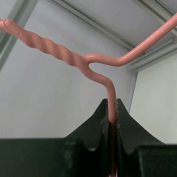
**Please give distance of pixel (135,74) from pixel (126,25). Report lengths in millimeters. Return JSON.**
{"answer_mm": 226}

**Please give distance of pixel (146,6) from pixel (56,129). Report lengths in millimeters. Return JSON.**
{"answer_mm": 478}

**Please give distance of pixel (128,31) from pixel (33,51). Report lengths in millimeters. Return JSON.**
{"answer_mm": 383}

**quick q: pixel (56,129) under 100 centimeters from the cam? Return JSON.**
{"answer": true}

